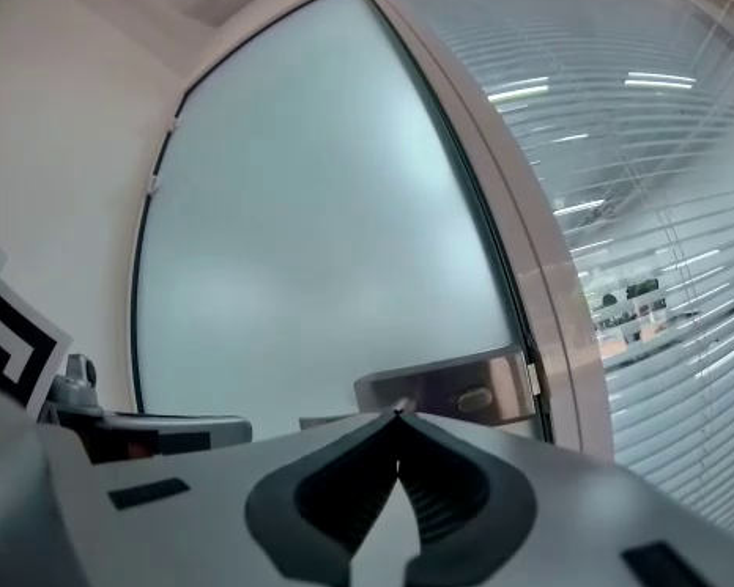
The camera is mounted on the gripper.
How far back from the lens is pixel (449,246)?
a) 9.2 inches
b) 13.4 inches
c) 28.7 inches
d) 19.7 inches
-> a
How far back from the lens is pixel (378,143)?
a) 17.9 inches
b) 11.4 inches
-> b
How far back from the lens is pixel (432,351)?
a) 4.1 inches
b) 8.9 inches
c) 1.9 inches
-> b
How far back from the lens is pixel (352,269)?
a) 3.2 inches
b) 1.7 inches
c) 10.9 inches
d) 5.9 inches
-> c
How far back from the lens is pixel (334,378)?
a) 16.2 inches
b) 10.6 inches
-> b
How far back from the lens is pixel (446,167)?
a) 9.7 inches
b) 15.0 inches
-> a
